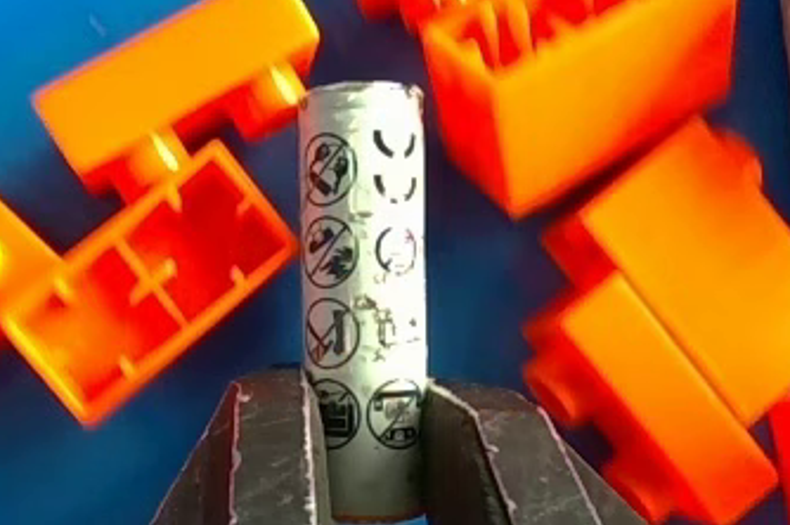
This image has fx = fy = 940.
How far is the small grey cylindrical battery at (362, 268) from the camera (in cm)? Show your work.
Actual span ≈ 4.8 cm
Opposite edges: (360, 83), (367, 518)
Span in the image = √((367 - 360)² + (518 - 83)²) = 435 px
Depth = focal length × actual span / span in the image = 940 × 4.8 / 435 = 10.4 cm
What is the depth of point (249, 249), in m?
0.107
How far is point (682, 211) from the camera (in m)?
0.107
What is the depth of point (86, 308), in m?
0.104
